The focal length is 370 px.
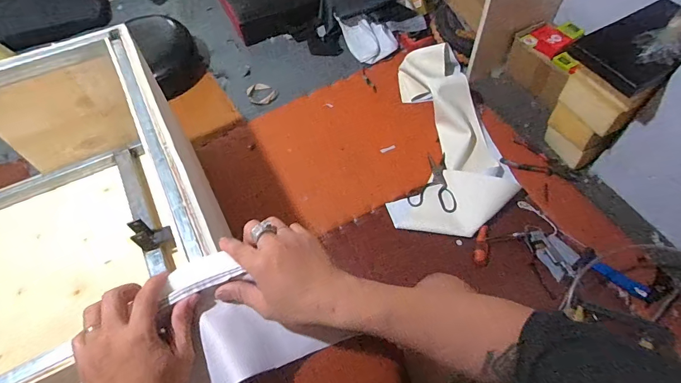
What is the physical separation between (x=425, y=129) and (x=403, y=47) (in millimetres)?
363

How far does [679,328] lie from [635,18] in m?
0.652

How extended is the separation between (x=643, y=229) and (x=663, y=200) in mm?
103

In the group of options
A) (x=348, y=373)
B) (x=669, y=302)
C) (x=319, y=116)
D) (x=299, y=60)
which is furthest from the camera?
(x=299, y=60)

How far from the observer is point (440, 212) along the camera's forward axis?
987 millimetres

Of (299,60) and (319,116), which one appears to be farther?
(299,60)

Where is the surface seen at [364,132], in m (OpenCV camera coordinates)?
(0.074, -0.185, 1.159)

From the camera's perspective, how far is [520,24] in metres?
1.101

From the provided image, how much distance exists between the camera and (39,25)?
1.465 meters

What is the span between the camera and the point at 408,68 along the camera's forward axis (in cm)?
117.3

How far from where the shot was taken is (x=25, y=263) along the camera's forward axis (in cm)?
86.6

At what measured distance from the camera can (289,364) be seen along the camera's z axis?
41.7 centimetres

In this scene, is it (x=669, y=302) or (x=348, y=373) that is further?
(x=669, y=302)

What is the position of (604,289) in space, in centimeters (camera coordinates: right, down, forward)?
(60.4, 22.4, 85.3)

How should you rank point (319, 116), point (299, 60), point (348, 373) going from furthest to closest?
point (299, 60), point (319, 116), point (348, 373)

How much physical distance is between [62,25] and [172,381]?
1.599m

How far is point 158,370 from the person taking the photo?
353 millimetres

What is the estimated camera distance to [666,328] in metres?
0.779

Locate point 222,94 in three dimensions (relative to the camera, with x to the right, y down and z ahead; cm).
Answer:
(-41.6, -34.3, 132.0)

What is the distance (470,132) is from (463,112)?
0.195ft

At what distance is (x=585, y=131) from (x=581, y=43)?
0.732 ft

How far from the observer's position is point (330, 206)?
102.9cm
